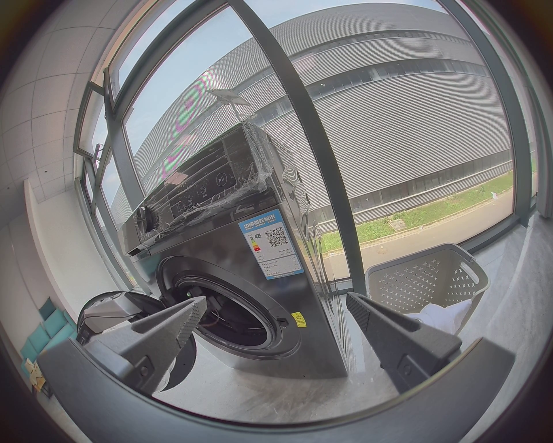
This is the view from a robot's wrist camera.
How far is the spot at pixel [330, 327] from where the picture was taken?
Looks like 10.7 in.

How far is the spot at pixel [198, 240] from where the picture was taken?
Looks like 10.3 in.

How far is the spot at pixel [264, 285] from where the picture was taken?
Looks like 10.4 in.

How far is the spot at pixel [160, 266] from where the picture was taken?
Looks like 13.5 in.

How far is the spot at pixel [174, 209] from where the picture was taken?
Looks like 9.6 in.

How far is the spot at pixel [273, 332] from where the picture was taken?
Looks like 12.9 in.

